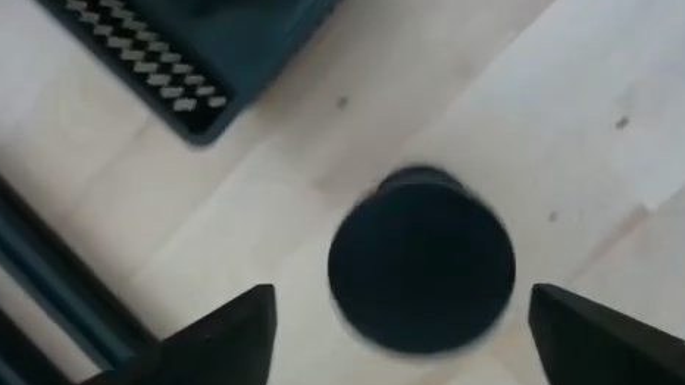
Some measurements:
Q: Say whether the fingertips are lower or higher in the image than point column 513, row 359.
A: Higher.
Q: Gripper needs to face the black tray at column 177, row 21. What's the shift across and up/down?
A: Left: 8.9 centimeters, then up: 6.5 centimeters.
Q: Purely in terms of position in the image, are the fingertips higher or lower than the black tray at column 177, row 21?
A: Lower.
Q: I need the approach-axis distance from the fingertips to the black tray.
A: 12.6 centimeters.
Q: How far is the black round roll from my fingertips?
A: 1.1 centimeters.
